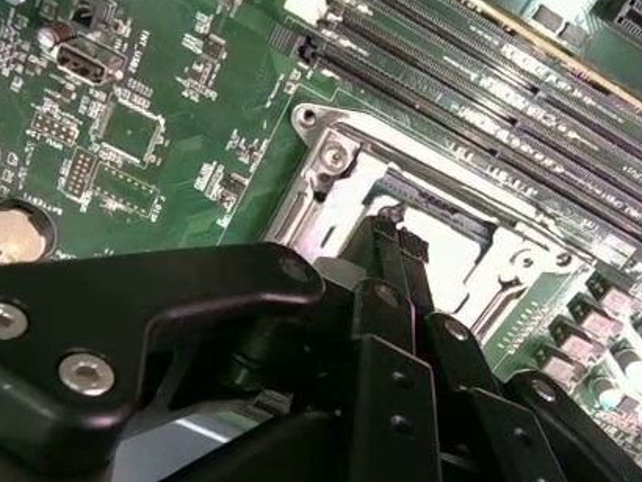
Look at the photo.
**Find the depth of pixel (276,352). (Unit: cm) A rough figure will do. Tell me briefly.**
Pixel (276,352) has a depth from the camera of 11 cm.

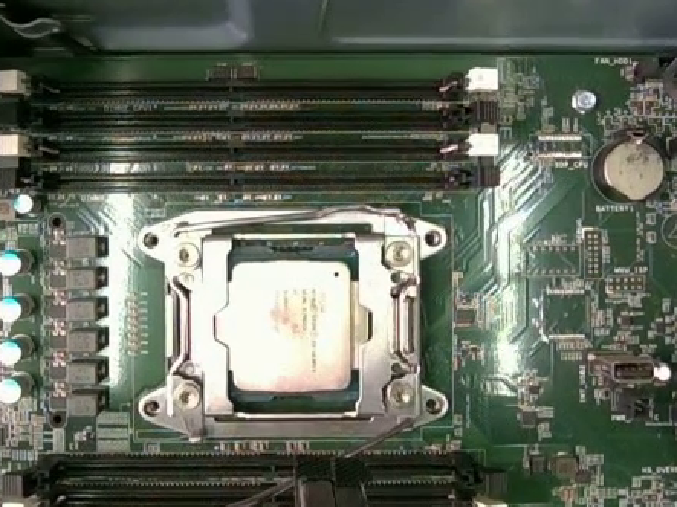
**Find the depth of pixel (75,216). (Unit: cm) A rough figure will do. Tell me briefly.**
Pixel (75,216) has a depth from the camera of 20 cm.

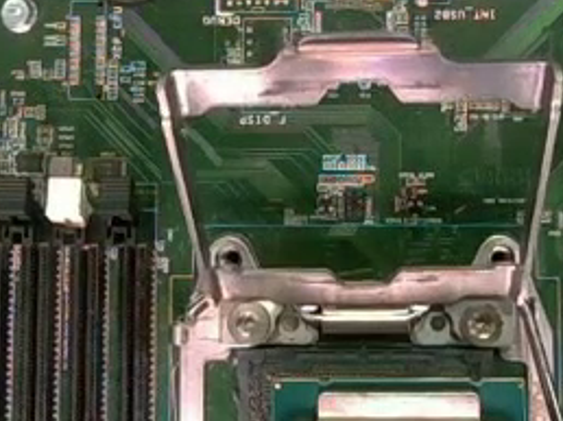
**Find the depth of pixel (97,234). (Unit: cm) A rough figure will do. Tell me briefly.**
Pixel (97,234) has a depth from the camera of 18 cm.

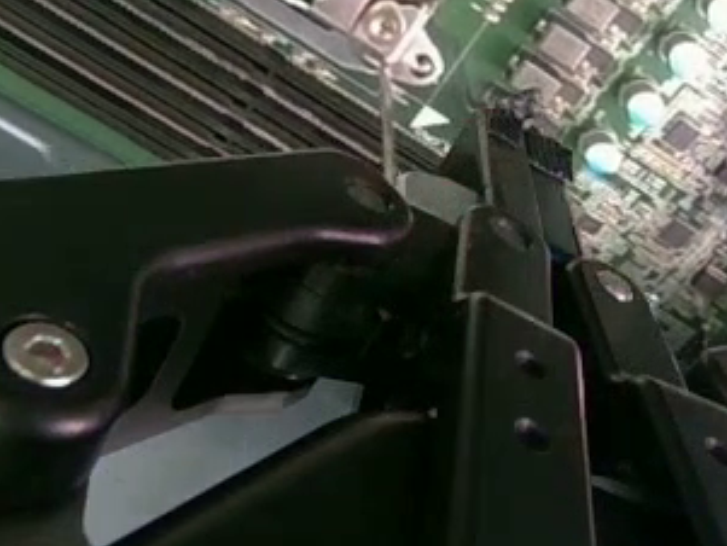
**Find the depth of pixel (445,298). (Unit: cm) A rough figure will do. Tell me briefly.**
Pixel (445,298) has a depth from the camera of 11 cm.

